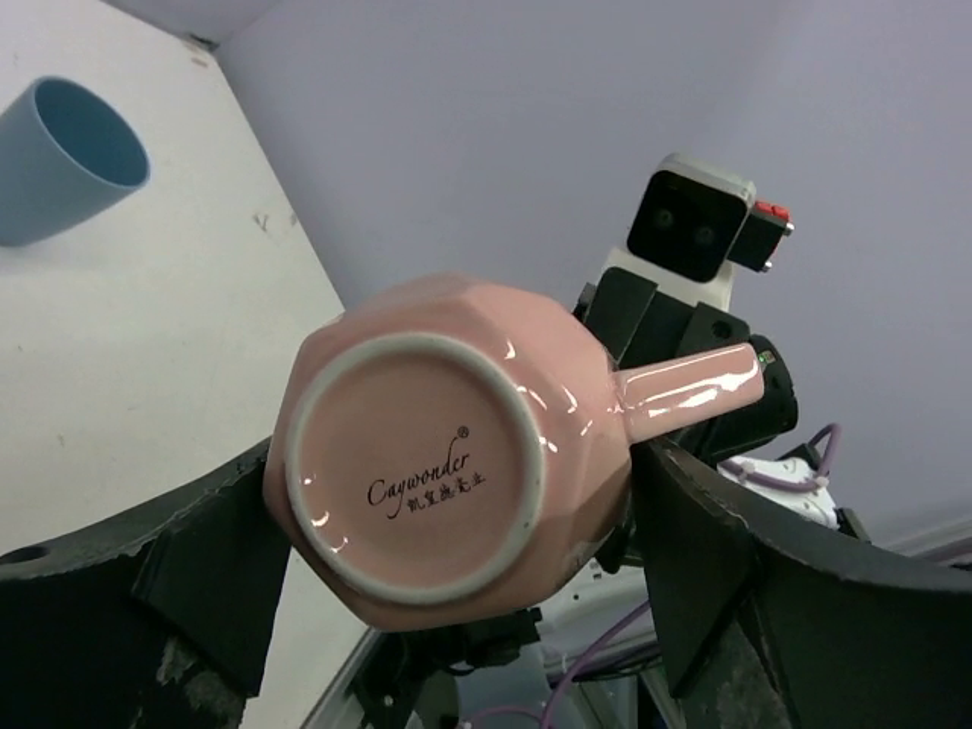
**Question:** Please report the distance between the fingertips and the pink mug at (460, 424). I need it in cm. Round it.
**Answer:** 4 cm

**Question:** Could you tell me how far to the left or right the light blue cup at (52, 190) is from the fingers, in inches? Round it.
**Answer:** left 10 in

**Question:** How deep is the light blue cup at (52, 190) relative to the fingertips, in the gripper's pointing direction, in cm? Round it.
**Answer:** 25 cm

